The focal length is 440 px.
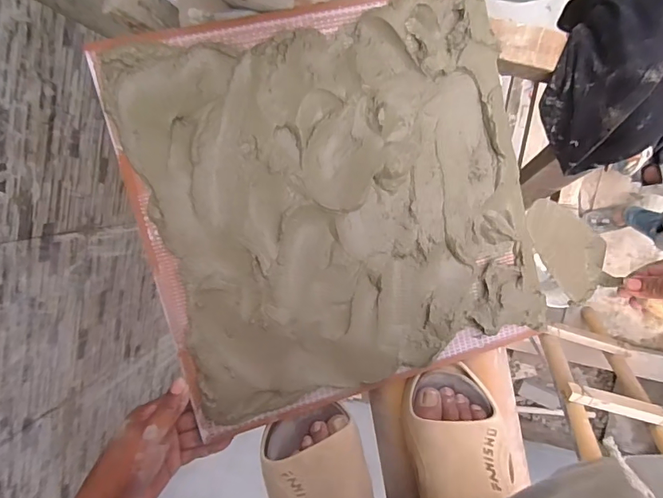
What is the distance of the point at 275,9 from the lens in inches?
17.06

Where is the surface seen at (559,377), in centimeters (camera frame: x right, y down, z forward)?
(77.2, 43.5, 147.7)

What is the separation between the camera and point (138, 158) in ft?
1.381

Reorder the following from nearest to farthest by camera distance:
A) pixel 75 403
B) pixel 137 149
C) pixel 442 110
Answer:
pixel 137 149 < pixel 442 110 < pixel 75 403

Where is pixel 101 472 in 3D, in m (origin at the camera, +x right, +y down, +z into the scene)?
(-0.202, 0.197, 0.403)

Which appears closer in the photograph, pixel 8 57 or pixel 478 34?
pixel 478 34

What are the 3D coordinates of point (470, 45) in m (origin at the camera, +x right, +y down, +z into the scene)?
(0.144, -0.209, 0.449)

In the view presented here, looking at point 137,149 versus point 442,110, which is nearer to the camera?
point 137,149

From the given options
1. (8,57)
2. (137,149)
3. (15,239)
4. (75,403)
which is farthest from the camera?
(75,403)

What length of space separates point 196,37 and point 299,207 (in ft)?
0.611

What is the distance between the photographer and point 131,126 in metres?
0.418

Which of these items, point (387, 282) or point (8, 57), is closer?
point (387, 282)

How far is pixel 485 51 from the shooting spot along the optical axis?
459mm

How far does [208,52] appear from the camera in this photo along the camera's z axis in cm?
42.4

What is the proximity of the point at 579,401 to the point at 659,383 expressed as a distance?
2.870 feet

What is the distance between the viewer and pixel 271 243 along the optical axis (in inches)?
17.61

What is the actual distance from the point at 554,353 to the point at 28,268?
5.445 feet

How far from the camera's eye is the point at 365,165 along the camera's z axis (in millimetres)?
445

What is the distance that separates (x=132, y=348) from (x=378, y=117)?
1098 millimetres

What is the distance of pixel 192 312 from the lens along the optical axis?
437 millimetres

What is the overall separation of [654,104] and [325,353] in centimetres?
49.0

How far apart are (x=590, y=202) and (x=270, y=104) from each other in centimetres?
193.9

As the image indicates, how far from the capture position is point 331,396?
0.478 metres
